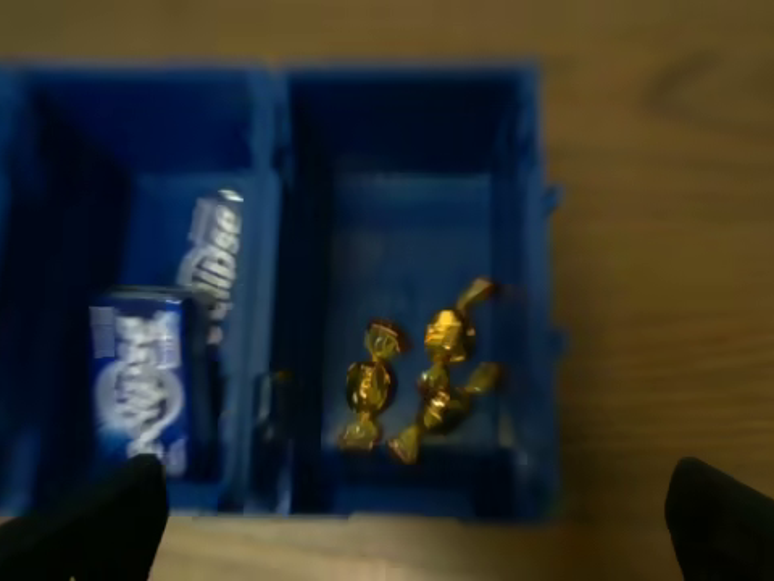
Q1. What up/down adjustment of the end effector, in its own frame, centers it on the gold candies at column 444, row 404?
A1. down by 0.084 m

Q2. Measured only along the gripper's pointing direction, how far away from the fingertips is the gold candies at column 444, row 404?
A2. 0.116 m

